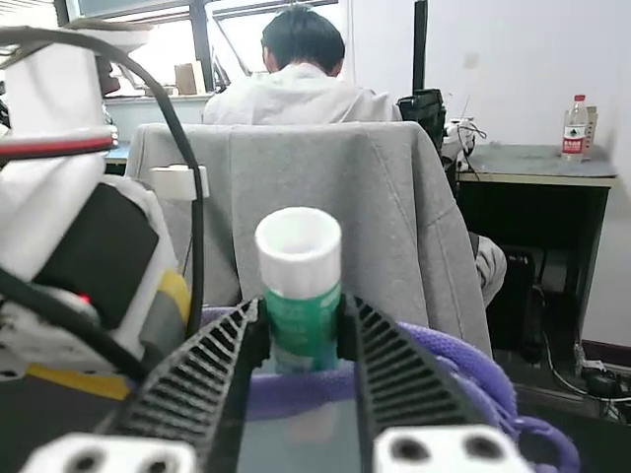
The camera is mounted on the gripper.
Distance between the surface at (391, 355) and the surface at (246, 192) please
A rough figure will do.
About 49cm, straight-line.

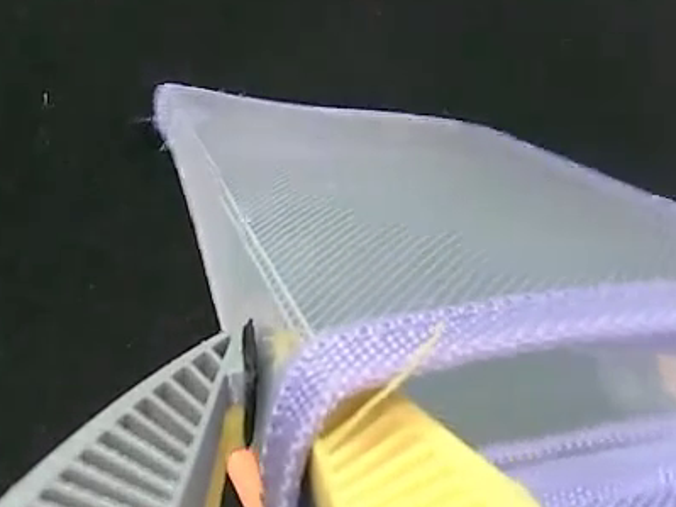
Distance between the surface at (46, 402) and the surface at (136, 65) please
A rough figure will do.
About 13cm, straight-line.

